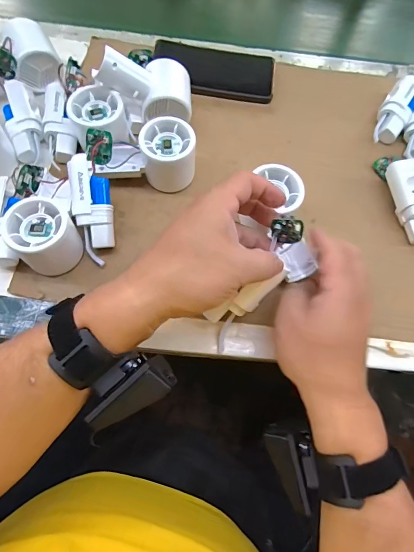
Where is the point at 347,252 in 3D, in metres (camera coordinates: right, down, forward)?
(0.123, -0.020, 0.304)

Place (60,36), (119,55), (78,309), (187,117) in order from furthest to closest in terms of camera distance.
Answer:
(60,36), (187,117), (119,55), (78,309)

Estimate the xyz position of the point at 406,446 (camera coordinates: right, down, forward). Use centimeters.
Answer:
(50.1, 42.8, 86.7)

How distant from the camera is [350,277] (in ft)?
0.941

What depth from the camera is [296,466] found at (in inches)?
11.28

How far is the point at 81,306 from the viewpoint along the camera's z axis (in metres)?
0.242

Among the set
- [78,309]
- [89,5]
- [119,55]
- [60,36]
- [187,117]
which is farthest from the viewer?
[89,5]

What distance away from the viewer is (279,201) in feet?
0.957

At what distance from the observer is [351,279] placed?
0.286 m

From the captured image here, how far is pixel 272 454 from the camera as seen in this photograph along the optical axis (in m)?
0.302

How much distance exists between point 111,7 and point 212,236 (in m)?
0.903

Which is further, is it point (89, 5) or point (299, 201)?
point (89, 5)

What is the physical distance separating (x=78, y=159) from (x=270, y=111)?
0.831 feet

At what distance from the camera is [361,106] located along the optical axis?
0.452 meters

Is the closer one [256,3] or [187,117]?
[187,117]

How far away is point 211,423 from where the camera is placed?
0.407m

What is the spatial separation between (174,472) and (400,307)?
30.7 cm

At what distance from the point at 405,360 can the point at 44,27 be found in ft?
1.989

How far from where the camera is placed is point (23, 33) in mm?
403

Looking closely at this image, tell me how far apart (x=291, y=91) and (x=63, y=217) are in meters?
0.341

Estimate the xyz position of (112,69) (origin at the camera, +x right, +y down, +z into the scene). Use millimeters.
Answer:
(-96, -211, 352)

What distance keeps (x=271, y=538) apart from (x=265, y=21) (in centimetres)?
105.4

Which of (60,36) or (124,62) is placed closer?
(124,62)
